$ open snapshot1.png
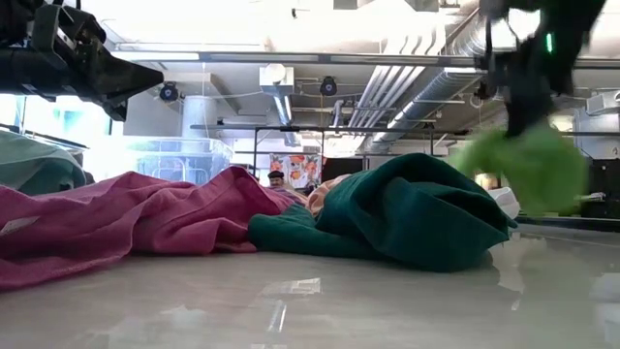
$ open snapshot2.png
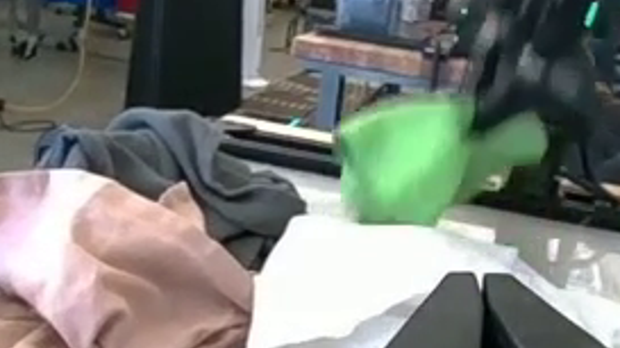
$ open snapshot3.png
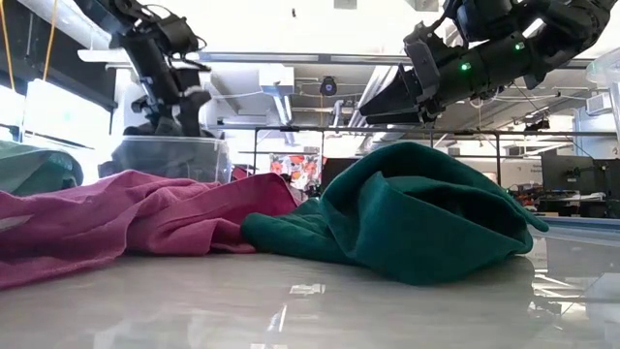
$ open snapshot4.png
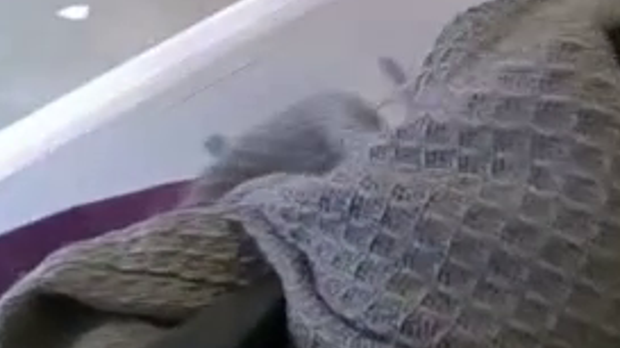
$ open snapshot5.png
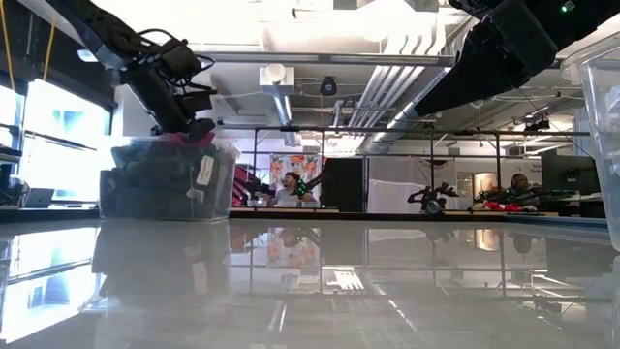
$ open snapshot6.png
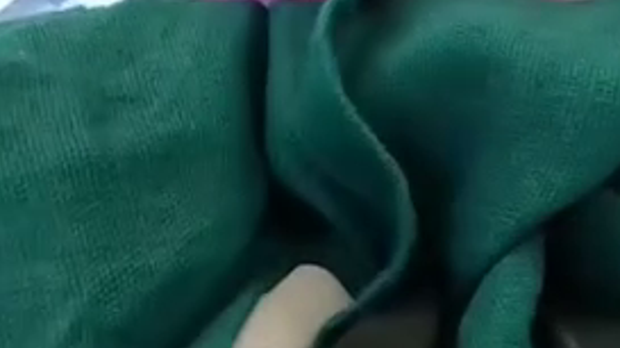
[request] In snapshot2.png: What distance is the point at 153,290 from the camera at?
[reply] About 16.1 inches.
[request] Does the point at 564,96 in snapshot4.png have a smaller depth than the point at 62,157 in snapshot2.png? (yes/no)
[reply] Yes.
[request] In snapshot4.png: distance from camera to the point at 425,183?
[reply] About 3.3 inches.
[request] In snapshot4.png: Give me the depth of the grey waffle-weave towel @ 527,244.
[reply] About 3.1 inches.
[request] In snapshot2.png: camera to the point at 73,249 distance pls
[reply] About 15.8 inches.
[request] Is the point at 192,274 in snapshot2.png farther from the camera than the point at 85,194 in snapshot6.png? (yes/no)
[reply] Yes.
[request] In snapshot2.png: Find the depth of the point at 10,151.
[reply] About 140.7 inches.
